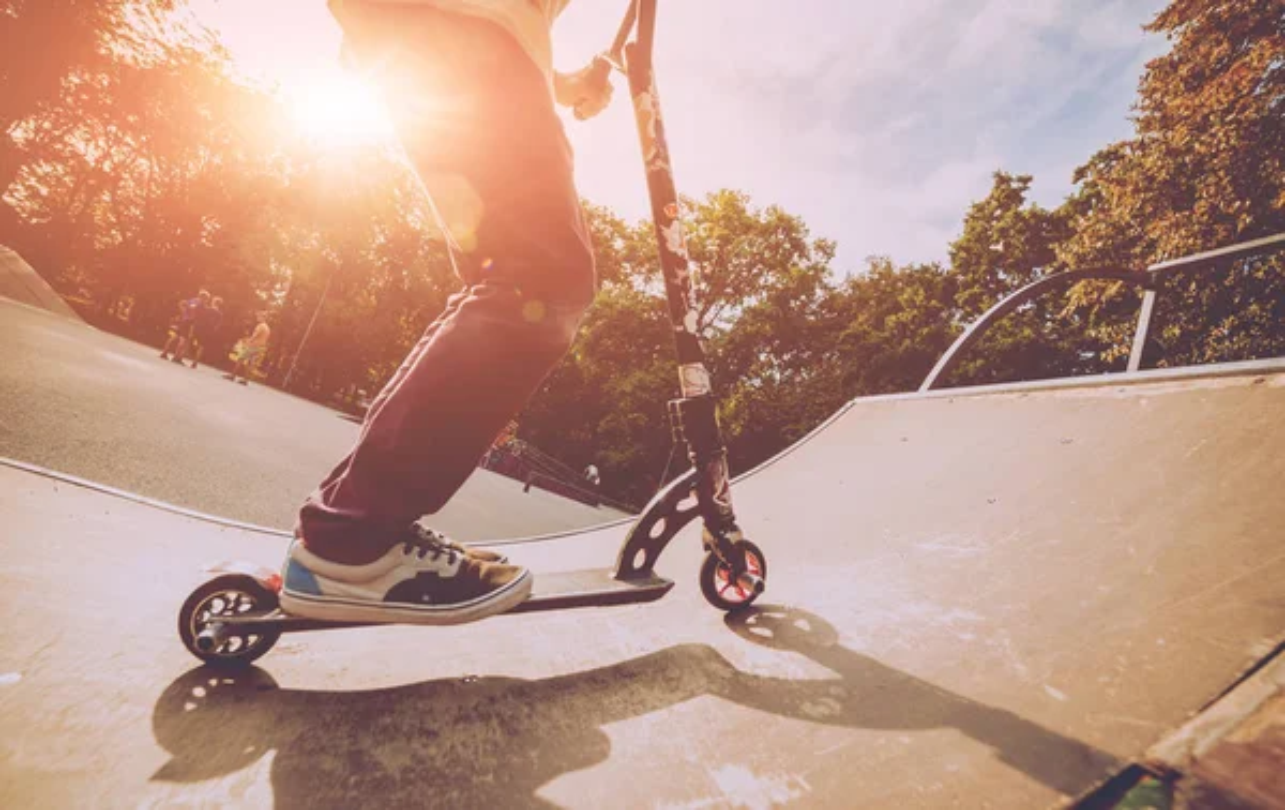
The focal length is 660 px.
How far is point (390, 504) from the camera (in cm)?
68.4
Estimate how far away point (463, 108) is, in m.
0.704
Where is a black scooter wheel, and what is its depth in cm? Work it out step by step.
Pixel: (219, 607)
Endpoints: (187, 650), (270, 590)
Span in pixels = sqrt((270 - 187)^2 + (650 - 590)^2) = 102 px
Actual span ≈ 10.6 cm
Depth = focal length * actual span / span in pixels = 660 * 10.6 / 102 = 68.6 cm
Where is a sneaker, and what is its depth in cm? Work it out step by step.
Pixel: (401, 586)
Endpoints: (281, 588), (530, 586)
Span in pixels = sqrt((530 - 281)^2 + (588 - 586)^2) = 249 px
Actual span ≈ 26.2 cm
Depth = focal length * actual span / span in pixels = 660 * 26.2 / 249 = 69.4 cm
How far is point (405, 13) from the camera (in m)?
0.695
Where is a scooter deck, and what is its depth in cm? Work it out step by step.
Pixel: (540, 598)
Endpoints: (219, 620), (673, 586)
Span in pixels = sqrt((673 - 219)^2 + (620 - 586)^2) = 455 px
Actual span ≈ 58.0 cm
Depth = focal length * actual span / span in pixels = 660 * 58.0 / 455 = 84.1 cm
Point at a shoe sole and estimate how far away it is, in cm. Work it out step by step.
Pixel: (407, 611)
Endpoints: (285, 611), (530, 594)
Span in pixels = sqrt((530 - 285)^2 + (611 - 594)^2) = 246 px
Actual span ≈ 25.3 cm
Depth = focal length * actual span / span in pixels = 660 * 25.3 / 246 = 67.9 cm
